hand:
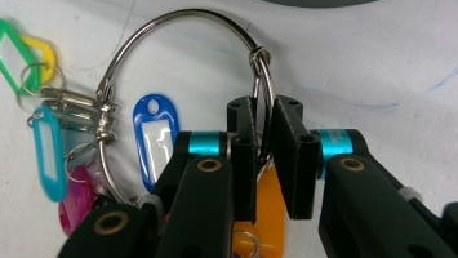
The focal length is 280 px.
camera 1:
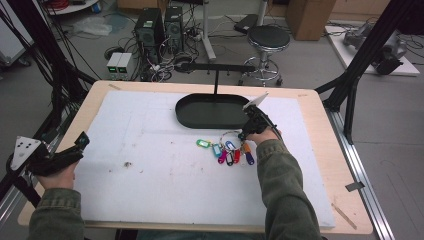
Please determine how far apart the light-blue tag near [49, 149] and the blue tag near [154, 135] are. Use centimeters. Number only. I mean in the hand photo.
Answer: 5.5
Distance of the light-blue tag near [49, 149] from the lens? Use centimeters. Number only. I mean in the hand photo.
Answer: 13.8
